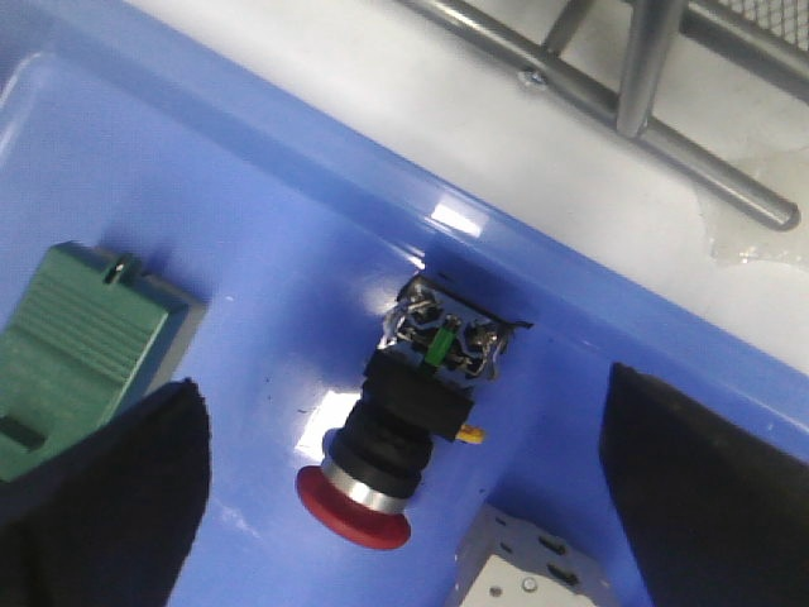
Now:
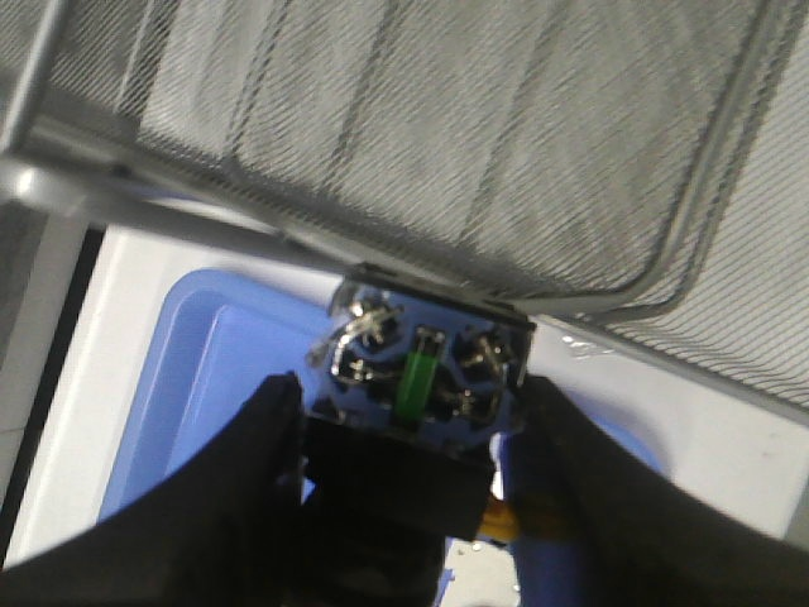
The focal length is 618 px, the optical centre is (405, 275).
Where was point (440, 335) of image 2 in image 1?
moved
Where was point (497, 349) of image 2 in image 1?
moved
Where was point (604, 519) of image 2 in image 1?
on the gripper
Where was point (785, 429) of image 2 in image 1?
out of view
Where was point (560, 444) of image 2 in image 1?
on the gripper
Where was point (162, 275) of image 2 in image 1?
out of view
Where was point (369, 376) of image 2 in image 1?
moved
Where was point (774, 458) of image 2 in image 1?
out of view
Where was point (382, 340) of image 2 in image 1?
moved
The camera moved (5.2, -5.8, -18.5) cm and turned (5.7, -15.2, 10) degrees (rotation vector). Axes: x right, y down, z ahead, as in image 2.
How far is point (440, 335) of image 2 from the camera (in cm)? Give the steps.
In image 1: it moved, so can't triangulate
Depth: about 10.4 cm
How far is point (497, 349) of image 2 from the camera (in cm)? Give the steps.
In image 1: it moved, so can't triangulate
Depth: about 10.5 cm
